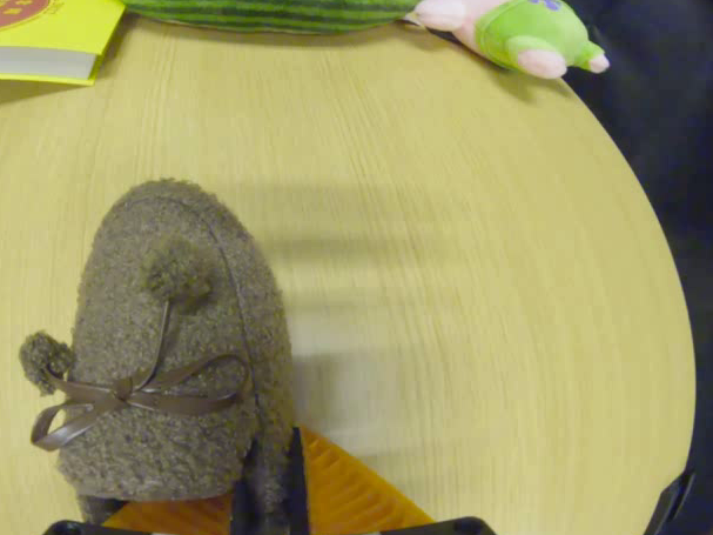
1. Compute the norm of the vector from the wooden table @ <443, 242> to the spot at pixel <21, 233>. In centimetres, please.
25.9 cm
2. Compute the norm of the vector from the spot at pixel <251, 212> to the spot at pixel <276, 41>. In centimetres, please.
22.8 cm
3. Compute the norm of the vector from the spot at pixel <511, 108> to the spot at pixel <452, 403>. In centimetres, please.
32.8 cm
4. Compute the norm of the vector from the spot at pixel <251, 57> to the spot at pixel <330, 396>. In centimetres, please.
30.6 cm
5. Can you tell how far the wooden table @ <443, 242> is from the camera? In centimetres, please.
22.6 cm
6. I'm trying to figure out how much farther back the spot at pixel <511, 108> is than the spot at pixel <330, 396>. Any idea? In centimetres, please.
16.6 cm
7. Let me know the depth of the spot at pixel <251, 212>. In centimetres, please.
20.2 cm
